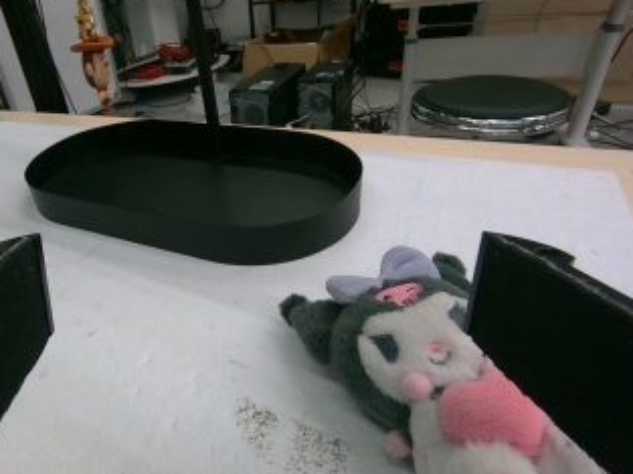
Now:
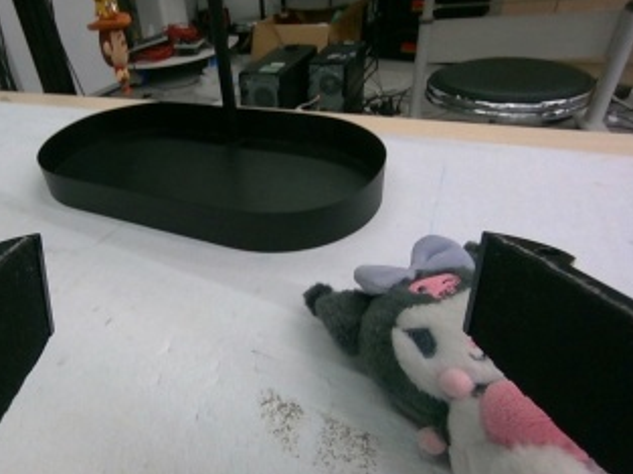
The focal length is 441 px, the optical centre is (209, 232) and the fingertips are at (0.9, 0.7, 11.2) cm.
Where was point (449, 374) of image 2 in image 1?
[410, 378]
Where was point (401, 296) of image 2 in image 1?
[367, 305]
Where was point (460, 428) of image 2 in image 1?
[419, 429]
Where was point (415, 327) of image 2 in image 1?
[379, 333]
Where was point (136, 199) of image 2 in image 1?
[120, 215]
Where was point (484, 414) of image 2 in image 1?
[440, 415]
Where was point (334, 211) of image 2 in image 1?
[312, 225]
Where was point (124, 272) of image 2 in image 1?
[107, 286]
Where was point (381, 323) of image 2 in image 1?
[348, 330]
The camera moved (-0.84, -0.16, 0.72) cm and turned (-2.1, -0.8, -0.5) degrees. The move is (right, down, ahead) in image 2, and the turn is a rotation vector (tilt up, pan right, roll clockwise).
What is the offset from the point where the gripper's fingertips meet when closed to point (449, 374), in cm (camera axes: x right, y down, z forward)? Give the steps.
Match in image 1: (410, 378)
Lens distortion: small
Corrected for the turn = (410, 378) rotated by (2.1, 0.8, 0.5) degrees = (414, 363)
Parallax in x = 414 - 449 = -35 px
Pixels from centre = 414 - 209 = 205 px
Depth = (focal length * move right - pixels from centre * move ahead) / parallax = (441 * (-0.84) - 205 * 0.72) / (-35) = (-370.44 - 147.6) / (-35) = -518.04 / (-35) = 14.8 cm
Right of the camera = (x - centre x) * depth / focal length = (449 - 209) * 14.8 / 441 = 8.1 cm
Down from the camera = (y - centre y) * depth / focal length = (374 - 232) * 14.8 / 441 = 4.8 cm
From the fingertips = (right, down, depth) - fingertips = (8.1, 4.8, 14.8) - (0.9, 0.7, 11.2) = (7.2, 4.1, 3.6) cm
Between the fingers? no
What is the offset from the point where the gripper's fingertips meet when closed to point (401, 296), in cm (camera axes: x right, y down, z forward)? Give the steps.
Match in image 1: (367, 305)
Lens distortion: small
Corrected for the turn = (367, 305) rotated by (2.1, 0.8, 0.5) degrees = (373, 290)
Parallax in x = 373 - 401 = -28 px
Pixels from centre = 373 - 209 = 164 px
Depth = (focal length * move right - pixels from centre * move ahead) / parallax = (441 * (-0.84) - 164 * 0.72) / (-28) = (-370.44 - 118.08) / (-28) = -488.52 / (-28) = 17.4 cm
Right of the camera = (x - centre x) * depth / focal length = (401 - 209) * 17.4 / 441 = 7.6 cm
Down from the camera = (y - centre y) * depth / focal length = (296 - 232) * 17.4 / 441 = 2.5 cm
From the fingertips = (right, down, depth) - fingertips = (7.6, 2.5, 17.4) - (0.9, 0.7, 11.2) = (6.7, 1.8, 6.2) cm
Between the fingers? no
